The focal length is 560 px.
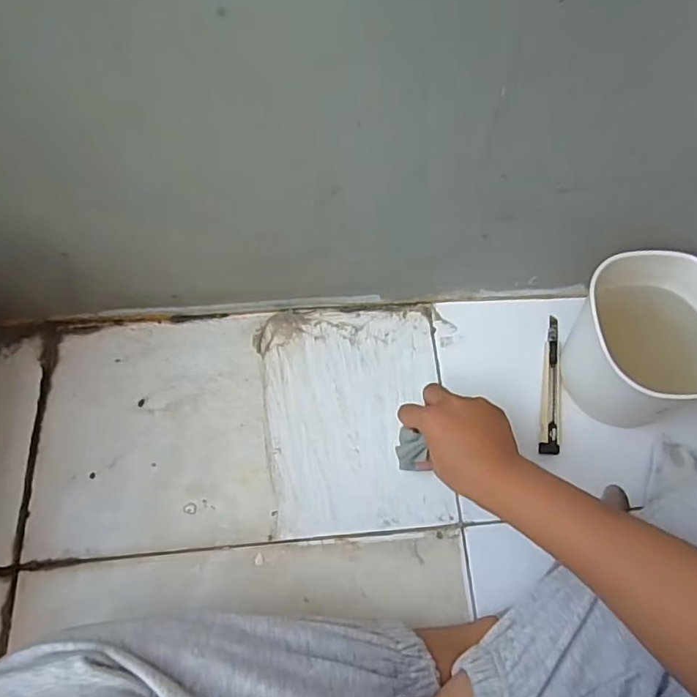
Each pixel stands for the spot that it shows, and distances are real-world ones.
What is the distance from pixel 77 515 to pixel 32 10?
0.397 metres

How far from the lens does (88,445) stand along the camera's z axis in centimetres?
55.4

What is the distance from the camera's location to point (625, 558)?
324 mm

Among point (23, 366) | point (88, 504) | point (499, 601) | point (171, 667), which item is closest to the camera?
point (171, 667)

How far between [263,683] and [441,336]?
37.5 cm

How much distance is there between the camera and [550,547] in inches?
14.06

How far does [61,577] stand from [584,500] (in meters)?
0.447

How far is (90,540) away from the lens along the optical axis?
0.513 m

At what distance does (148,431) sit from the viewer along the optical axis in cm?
55.8

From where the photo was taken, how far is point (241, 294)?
22.26 inches

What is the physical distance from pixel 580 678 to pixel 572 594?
0.057 metres

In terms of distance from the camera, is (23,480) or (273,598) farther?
(23,480)

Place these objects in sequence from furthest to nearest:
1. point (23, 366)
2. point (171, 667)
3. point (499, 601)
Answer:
point (23, 366) > point (499, 601) > point (171, 667)

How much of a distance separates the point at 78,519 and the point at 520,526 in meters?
0.397

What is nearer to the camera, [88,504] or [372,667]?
[372,667]

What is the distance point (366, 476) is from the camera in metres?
0.536

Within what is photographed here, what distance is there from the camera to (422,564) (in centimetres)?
50.1

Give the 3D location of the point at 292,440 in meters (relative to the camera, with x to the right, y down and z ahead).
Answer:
(-0.055, 0.092, 0.553)

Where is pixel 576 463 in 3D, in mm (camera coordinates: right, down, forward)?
(226, 114, 529)

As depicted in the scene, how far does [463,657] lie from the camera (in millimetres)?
398

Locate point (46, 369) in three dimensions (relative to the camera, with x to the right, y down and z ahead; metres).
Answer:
(-0.309, 0.023, 0.594)

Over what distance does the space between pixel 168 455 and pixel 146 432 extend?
0.112ft

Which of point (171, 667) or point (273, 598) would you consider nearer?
point (171, 667)
